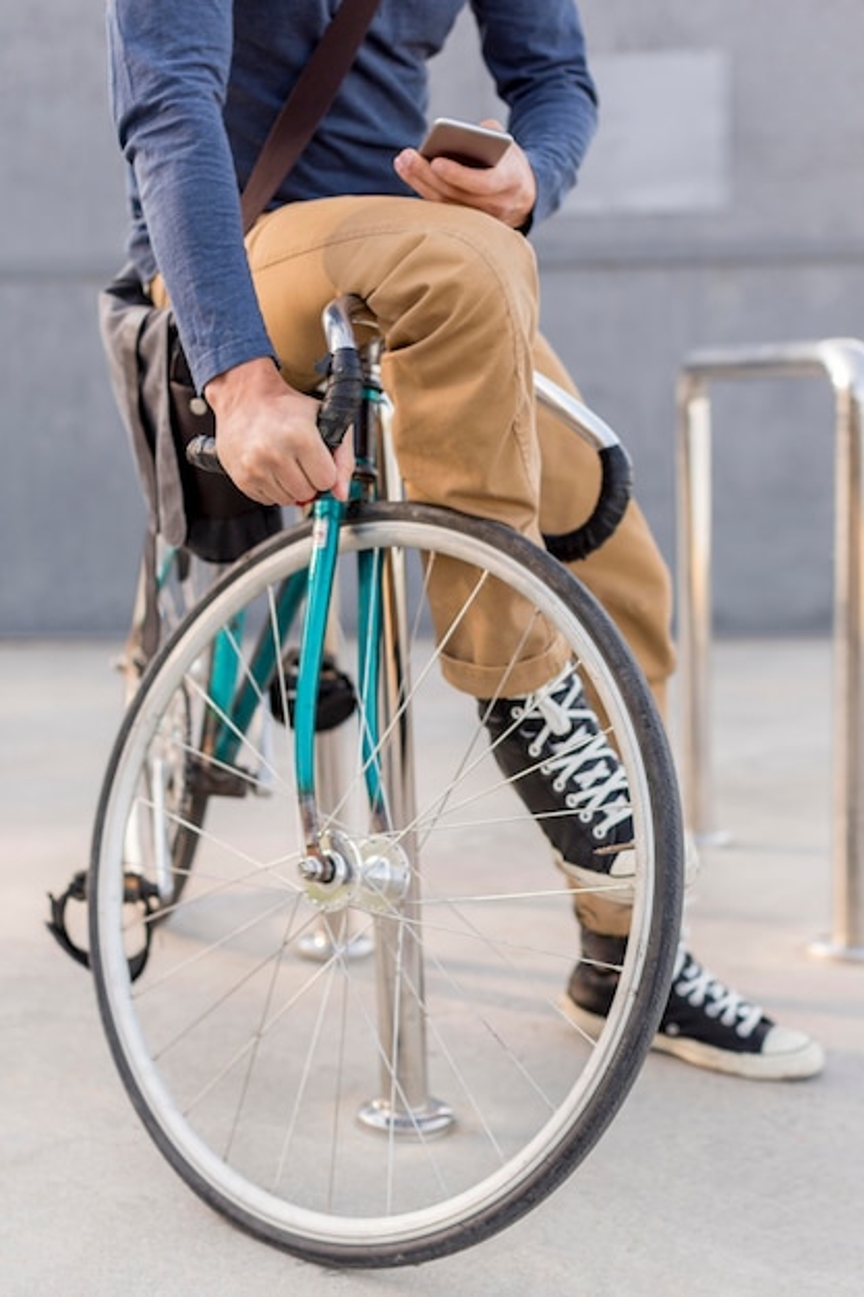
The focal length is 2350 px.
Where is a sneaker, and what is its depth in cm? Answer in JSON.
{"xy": [695, 1018], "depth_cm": 282.2}
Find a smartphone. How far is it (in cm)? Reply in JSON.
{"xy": [465, 143], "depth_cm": 235.4}
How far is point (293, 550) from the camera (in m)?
2.44
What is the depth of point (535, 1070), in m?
2.84
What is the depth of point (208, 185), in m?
2.28
